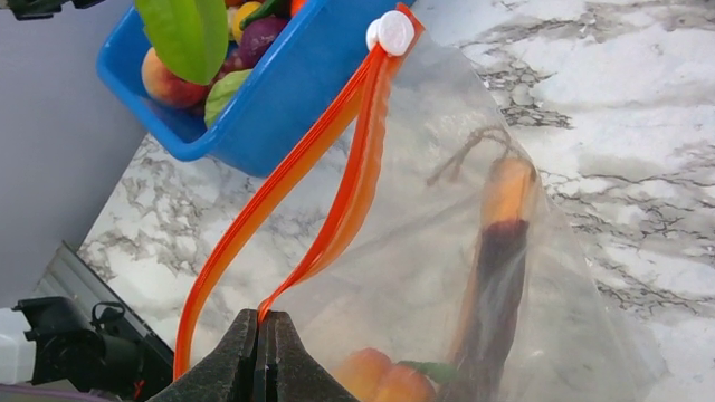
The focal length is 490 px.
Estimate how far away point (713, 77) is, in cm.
35.3
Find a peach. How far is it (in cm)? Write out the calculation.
Location: (179, 94)
Edges: (142, 66), (196, 104)
Span in the image = √((196 - 142)² + (104 - 66)²) = 66 px
Actual span ≈ 7.6 cm
Depth = focal length · actual span / span in the image = 490 · 7.6 / 66 = 56.4 cm
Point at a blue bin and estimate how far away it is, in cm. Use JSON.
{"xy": [307, 66], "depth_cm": 48.4}
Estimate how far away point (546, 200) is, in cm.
38.9
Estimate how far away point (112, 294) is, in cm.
66.6
